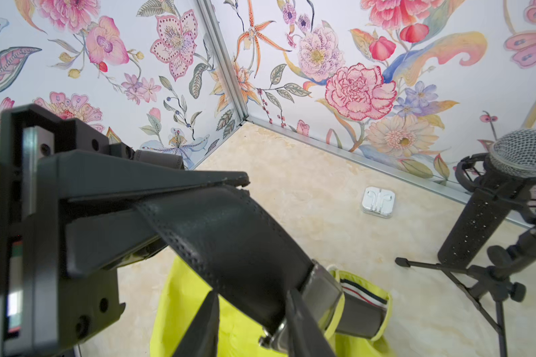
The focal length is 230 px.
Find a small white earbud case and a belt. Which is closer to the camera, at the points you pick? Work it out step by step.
Small white earbud case: at (378, 201), depth ≈ 47.1 cm
Belt: at (233, 249), depth ≈ 8.7 cm
Compare the depths: 8.7 < 47.1
Closer to the camera: belt
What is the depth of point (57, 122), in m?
0.111
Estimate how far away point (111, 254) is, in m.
0.087
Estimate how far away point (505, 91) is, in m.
0.324
